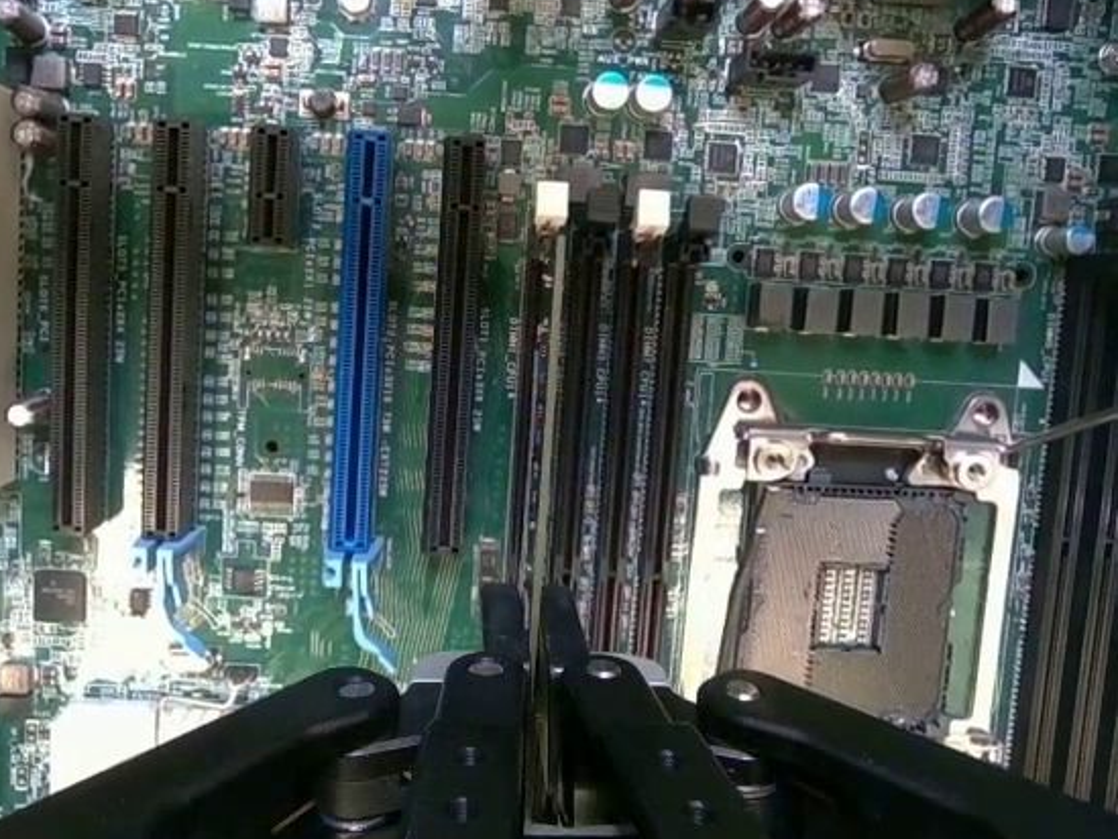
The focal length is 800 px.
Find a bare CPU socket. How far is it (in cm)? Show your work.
Location: (852, 585)
Opposite edges: (691, 555), (1008, 575)
Size in the image = sqrt((1008 - 691)^2 + (575 - 555)^2) = 318 px
Real size: about 7.6 cm
Depth = focal length * real size / size in the image = 800 * 7.6 / 318 = 19.1 cm
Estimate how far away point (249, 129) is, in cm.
17.5
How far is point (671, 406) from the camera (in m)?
0.179
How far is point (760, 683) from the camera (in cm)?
10.4
